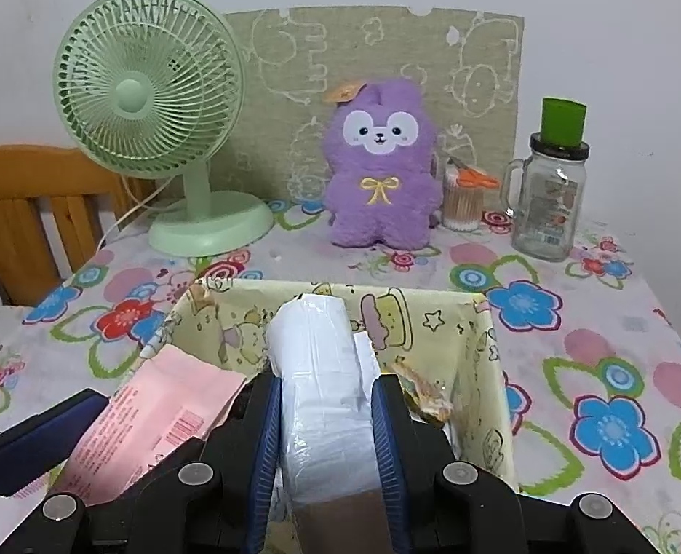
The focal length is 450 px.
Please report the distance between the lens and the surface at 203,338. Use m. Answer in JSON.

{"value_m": 0.293}

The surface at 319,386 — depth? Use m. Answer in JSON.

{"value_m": 0.118}

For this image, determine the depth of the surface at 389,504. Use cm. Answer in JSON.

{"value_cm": 8.5}

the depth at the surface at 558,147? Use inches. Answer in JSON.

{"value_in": 17.2}

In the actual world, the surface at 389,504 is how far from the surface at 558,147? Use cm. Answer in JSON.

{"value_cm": 46.1}

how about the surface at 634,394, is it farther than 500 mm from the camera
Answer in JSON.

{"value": false}

